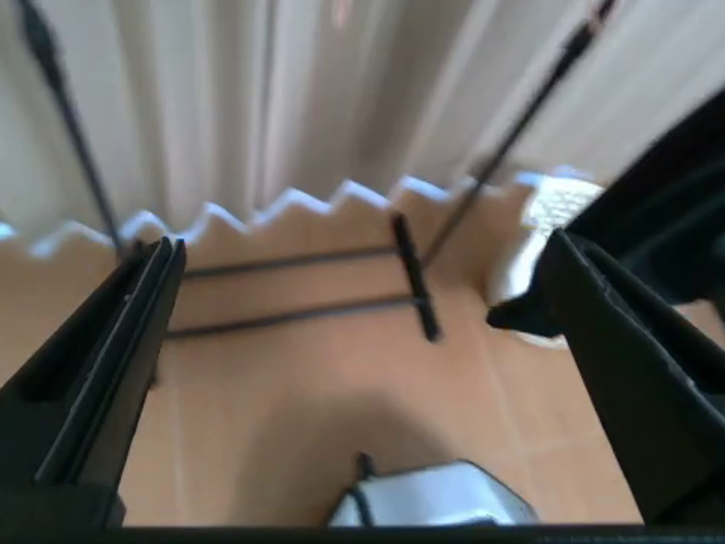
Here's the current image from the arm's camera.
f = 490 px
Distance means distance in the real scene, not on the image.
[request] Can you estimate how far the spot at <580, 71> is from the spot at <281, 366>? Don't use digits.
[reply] One hundred four centimetres
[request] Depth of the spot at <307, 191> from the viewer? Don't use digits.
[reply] One hundred forty-four centimetres
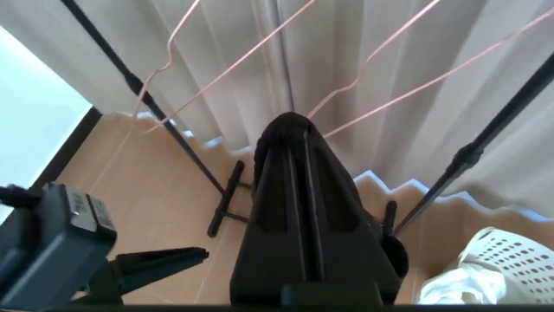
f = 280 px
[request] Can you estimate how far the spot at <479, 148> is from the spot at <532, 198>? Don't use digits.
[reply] Eighty-nine centimetres
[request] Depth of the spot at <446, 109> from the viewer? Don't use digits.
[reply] Seventy-nine centimetres
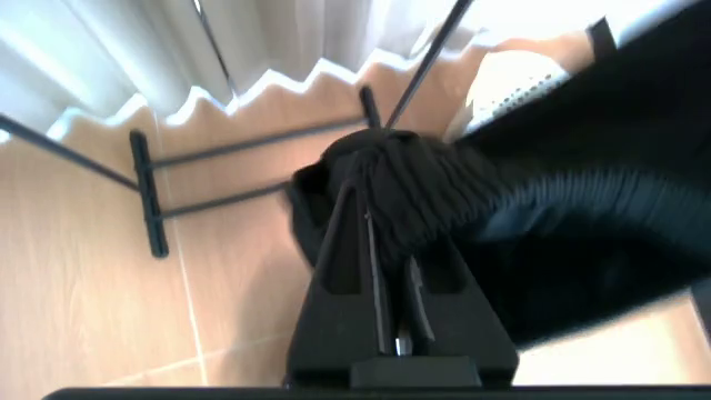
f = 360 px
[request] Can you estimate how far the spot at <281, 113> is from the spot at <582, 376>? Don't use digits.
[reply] One hundred thirty-two centimetres
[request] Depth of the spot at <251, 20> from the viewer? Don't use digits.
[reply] Ninety-two centimetres
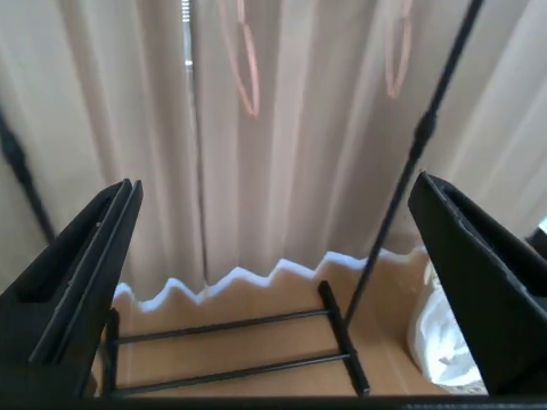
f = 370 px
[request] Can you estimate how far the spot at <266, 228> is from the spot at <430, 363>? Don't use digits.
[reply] Fifty-nine centimetres
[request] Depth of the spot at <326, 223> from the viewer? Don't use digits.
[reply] One hundred twenty-seven centimetres
